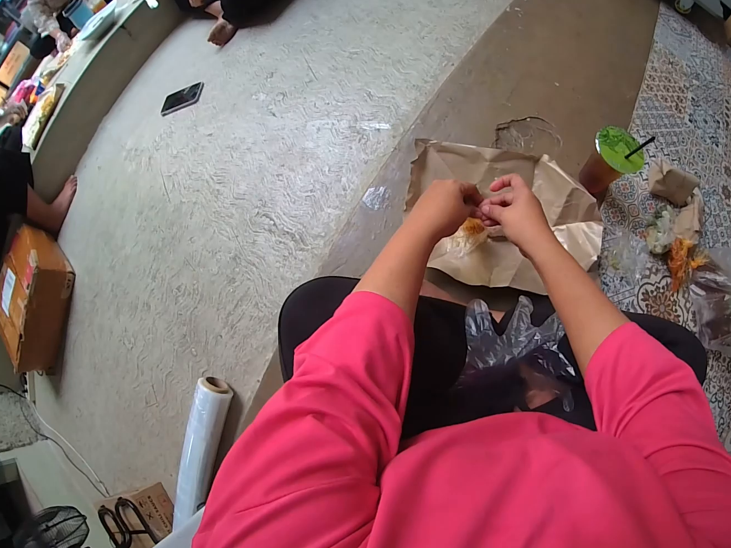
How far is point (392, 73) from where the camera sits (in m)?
0.69

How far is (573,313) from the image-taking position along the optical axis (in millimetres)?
317

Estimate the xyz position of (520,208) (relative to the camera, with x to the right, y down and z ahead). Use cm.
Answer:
(18.2, -8.1, 37.1)

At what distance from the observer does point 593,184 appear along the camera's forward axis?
0.52 meters

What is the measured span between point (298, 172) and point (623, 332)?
65.0 centimetres

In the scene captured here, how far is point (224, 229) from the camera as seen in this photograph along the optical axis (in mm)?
709

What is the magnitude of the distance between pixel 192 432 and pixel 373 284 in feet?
1.76

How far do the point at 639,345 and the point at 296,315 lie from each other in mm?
387

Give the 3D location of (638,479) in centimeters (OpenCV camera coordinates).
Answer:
(18.3, 14.3, 14.5)

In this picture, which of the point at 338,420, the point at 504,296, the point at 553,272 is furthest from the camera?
the point at 504,296

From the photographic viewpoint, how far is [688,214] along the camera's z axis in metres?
0.45

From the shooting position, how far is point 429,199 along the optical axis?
38.7 centimetres

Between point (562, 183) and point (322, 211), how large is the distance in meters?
0.45

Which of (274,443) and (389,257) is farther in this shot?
(389,257)

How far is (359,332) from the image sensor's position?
31.1 cm

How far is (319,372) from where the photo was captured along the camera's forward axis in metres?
0.29

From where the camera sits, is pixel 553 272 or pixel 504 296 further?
pixel 504 296

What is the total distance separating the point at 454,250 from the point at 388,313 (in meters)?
0.29

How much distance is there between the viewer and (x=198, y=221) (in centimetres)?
72.6

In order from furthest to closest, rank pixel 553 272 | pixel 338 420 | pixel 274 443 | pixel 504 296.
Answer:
1. pixel 504 296
2. pixel 553 272
3. pixel 338 420
4. pixel 274 443

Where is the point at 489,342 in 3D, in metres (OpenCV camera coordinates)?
(0.165, 0.092, 0.430)

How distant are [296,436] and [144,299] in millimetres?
731
